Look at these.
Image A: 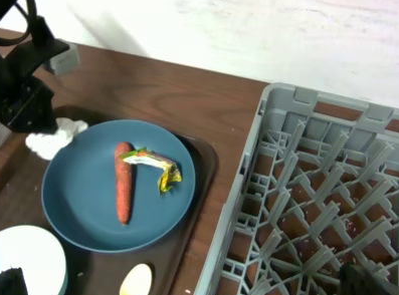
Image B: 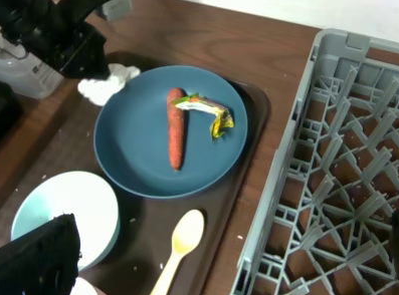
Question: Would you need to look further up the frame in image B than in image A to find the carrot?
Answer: yes

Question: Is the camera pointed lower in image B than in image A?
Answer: yes

